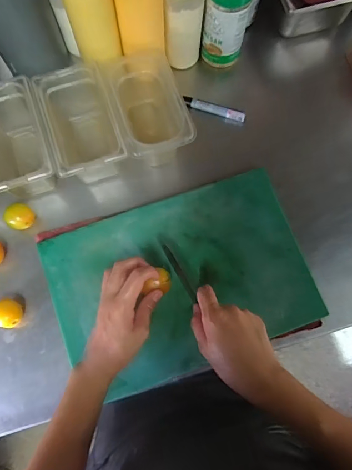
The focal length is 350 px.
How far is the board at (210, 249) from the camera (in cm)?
54.7
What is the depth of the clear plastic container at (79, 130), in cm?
58.1
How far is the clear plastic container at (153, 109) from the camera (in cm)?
58.8
